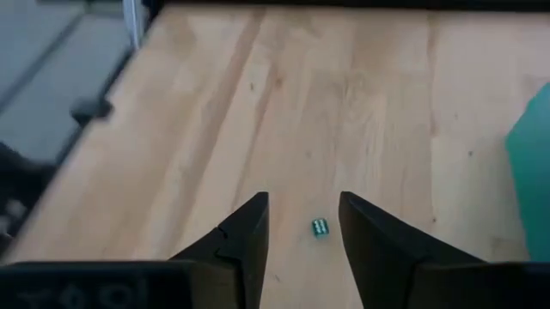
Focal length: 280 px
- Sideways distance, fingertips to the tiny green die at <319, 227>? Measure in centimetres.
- Right 2.9 cm.
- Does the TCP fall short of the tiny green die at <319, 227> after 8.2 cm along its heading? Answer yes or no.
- Yes.
